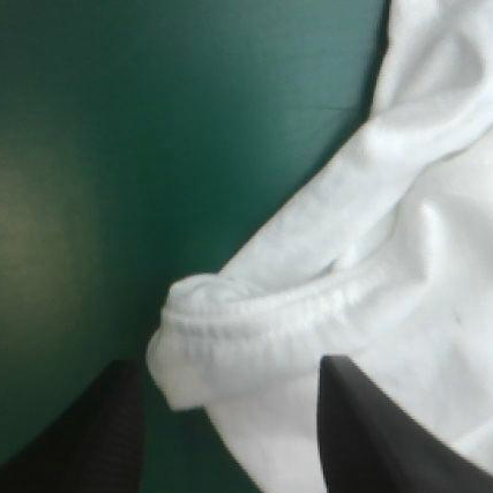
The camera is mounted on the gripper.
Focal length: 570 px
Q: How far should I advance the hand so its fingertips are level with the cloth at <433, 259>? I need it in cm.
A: 5
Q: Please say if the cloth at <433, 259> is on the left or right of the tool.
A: right
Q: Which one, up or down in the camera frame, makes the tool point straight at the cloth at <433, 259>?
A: up
